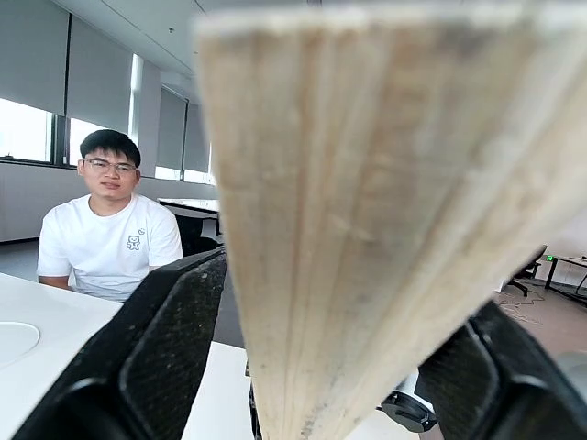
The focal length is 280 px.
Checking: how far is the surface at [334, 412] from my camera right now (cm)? around 8.4 centimeters
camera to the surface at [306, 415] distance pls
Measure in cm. around 8.7 centimeters
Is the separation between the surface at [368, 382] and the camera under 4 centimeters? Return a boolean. false
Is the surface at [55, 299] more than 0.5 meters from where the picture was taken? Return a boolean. true
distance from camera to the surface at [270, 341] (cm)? around 7.2 centimeters
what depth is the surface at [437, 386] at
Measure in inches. around 2.7 inches
